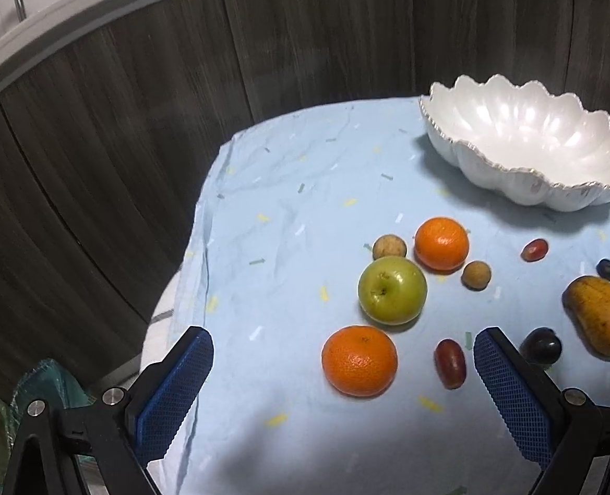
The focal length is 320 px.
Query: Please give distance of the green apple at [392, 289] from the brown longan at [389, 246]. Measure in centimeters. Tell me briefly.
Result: Just about 6.1 cm.
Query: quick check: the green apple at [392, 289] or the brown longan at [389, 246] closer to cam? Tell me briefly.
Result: The green apple is closer to the camera.
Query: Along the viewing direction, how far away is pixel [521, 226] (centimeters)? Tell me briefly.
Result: That's 25.9 cm.
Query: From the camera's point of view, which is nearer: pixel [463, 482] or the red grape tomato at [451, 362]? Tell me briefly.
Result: I'd say pixel [463, 482].
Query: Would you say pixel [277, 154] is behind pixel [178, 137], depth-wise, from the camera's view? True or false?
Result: false
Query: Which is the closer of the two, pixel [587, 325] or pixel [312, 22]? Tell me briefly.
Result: Pixel [587, 325] is in front.
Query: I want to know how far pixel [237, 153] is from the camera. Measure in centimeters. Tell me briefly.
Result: 44.2 cm, roughly.
